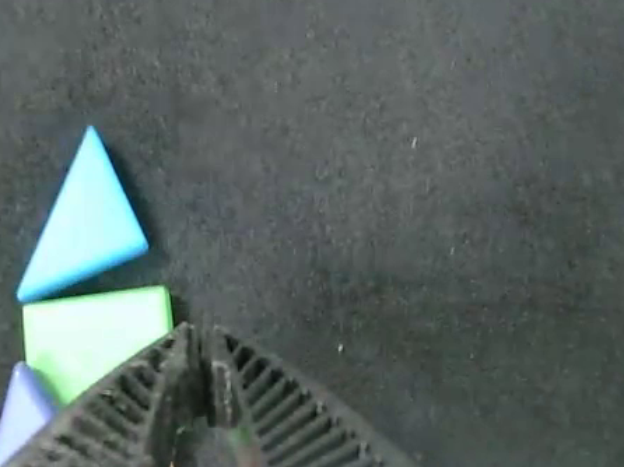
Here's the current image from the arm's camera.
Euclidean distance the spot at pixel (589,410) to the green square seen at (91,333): 127 mm
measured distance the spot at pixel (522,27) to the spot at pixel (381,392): 109 mm
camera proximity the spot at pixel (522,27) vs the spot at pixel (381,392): The spot at pixel (381,392)
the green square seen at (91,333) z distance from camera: 153 mm
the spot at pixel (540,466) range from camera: 163 mm
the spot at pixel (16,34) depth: 178 mm
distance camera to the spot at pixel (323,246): 171 mm
